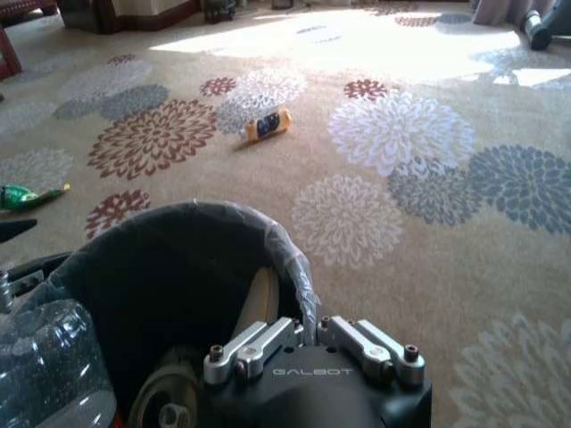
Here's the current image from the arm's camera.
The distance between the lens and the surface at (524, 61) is 5 ft.
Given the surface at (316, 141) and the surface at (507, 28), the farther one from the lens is the surface at (507, 28).
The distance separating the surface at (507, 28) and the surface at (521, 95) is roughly 3 ft.
